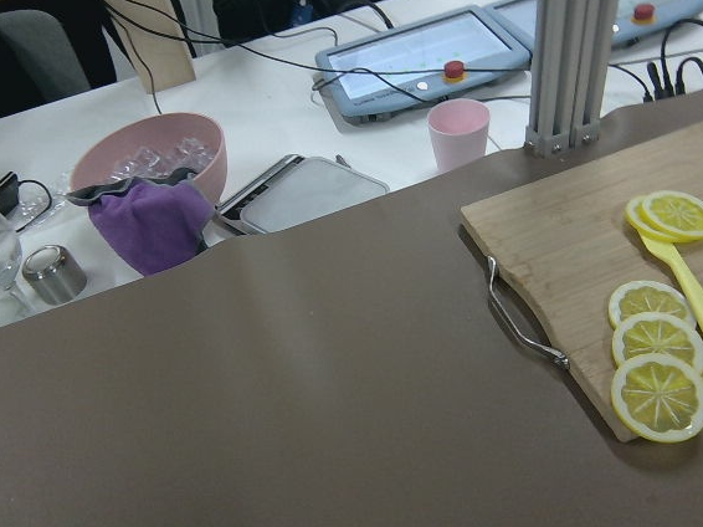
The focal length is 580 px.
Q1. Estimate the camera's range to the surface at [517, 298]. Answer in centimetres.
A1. 46.4

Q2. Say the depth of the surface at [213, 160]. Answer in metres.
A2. 0.687

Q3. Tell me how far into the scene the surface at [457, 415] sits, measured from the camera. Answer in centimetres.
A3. 40.7

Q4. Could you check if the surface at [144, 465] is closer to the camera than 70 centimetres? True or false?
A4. true

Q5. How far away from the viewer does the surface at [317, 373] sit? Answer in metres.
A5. 0.452

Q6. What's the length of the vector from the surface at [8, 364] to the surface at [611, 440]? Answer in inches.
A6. 19.4

